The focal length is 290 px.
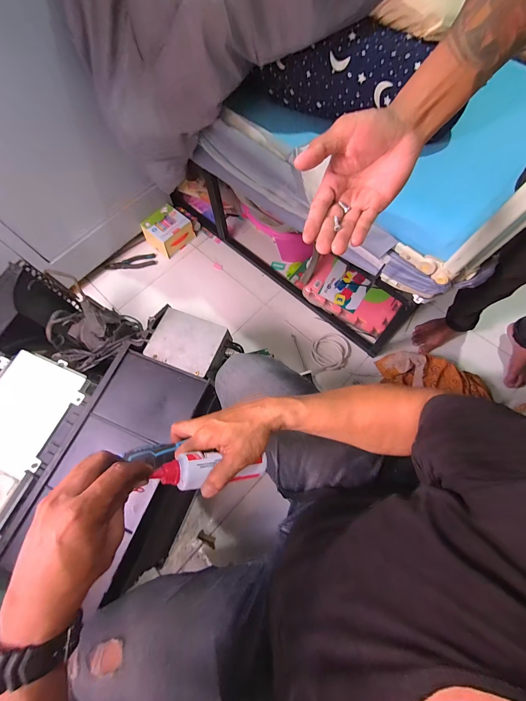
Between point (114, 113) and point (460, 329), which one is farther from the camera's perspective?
point (460, 329)

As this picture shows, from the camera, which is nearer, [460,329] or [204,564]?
[204,564]

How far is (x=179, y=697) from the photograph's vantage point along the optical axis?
0.384 meters

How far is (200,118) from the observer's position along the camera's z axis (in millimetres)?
661

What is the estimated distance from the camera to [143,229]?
3.900 ft

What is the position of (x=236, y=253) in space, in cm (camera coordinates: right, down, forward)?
(-10.7, -40.0, 118.3)

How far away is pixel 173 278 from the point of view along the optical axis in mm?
1158

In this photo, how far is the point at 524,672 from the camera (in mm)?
135

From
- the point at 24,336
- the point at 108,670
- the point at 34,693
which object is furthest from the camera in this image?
the point at 24,336

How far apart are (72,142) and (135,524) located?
1079mm

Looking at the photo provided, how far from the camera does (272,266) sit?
1.134 m

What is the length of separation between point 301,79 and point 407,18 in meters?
0.206

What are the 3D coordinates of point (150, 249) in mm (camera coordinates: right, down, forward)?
(-468, -422, 1201)

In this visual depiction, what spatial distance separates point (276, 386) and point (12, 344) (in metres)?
0.662

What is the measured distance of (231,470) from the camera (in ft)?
1.103

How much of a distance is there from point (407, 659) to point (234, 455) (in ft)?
0.712

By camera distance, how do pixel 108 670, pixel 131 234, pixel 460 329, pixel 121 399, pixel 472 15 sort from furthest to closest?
pixel 131 234 → pixel 460 329 → pixel 121 399 → pixel 108 670 → pixel 472 15

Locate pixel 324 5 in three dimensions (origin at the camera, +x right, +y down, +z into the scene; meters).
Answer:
(0.108, -0.603, 0.504)

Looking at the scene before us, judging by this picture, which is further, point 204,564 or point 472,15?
point 204,564

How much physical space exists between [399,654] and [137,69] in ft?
3.427

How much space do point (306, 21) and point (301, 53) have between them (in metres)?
0.063

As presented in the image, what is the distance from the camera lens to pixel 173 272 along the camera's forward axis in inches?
45.92

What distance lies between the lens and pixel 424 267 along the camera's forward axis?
1.884 feet
